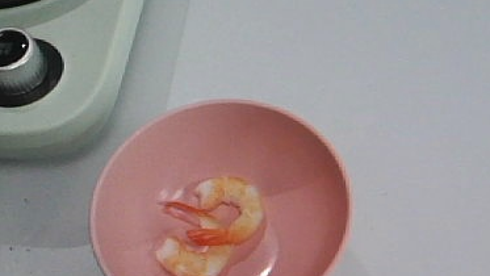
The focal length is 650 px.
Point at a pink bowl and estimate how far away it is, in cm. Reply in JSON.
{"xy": [254, 141], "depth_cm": 37.2}
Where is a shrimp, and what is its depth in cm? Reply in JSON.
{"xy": [189, 263], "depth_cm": 35.8}
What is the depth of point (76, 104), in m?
0.363
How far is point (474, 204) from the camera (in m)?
0.392
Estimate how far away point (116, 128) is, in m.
0.426
